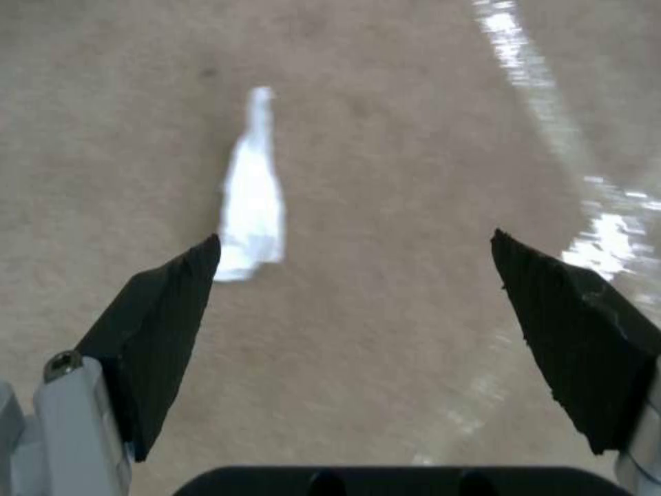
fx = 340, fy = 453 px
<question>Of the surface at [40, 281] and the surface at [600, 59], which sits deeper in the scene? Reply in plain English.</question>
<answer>Between the surface at [40, 281] and the surface at [600, 59], the one lying at greater depth is the surface at [600, 59].</answer>
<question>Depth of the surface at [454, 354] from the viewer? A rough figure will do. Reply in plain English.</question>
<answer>The surface at [454, 354] sits 0.34 m from the camera.</answer>
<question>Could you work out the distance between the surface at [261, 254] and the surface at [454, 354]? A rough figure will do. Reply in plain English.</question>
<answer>The surface at [261, 254] and the surface at [454, 354] are 0.21 m apart.</answer>
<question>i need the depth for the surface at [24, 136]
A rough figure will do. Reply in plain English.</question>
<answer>Along the camera's viewing axis, the surface at [24, 136] is 0.30 m out.</answer>
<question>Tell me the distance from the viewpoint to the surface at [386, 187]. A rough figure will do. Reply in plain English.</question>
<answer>The distance between the lens and the surface at [386, 187] is 0.34 m.</answer>
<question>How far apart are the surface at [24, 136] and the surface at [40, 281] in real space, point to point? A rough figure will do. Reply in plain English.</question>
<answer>Going straight from the surface at [24, 136] to the surface at [40, 281] covers 0.10 m.</answer>
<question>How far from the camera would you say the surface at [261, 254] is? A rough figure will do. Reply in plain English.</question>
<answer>The distance from the camera to the surface at [261, 254] is 0.32 m.</answer>
